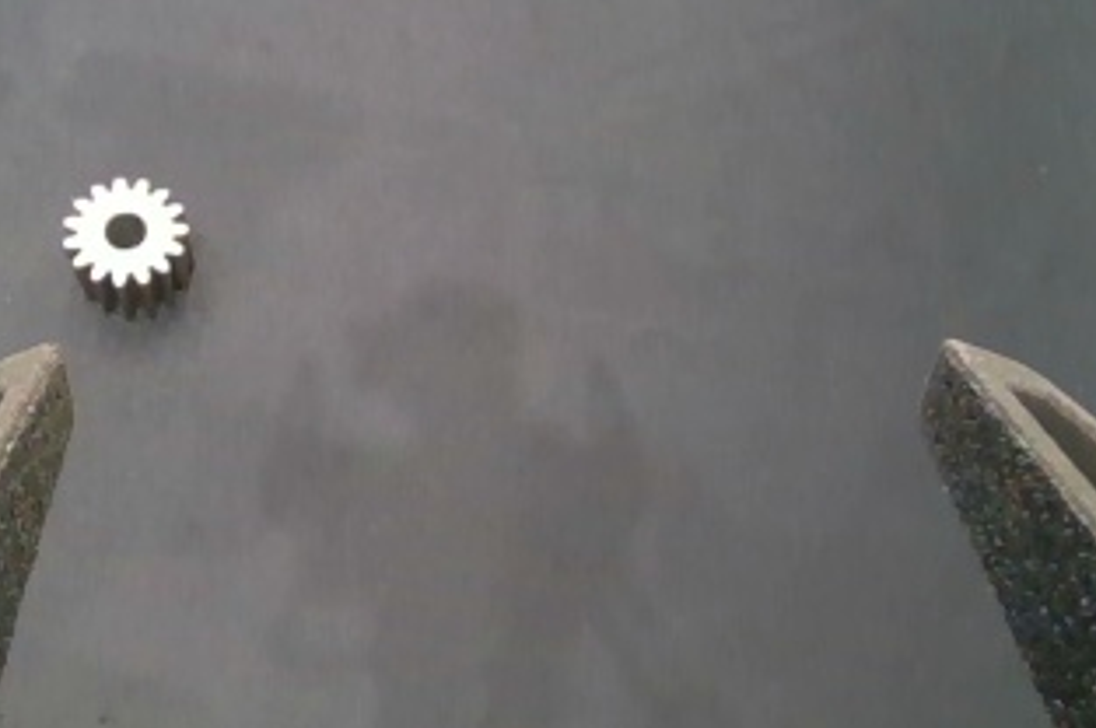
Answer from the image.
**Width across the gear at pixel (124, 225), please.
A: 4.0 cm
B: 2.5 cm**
A

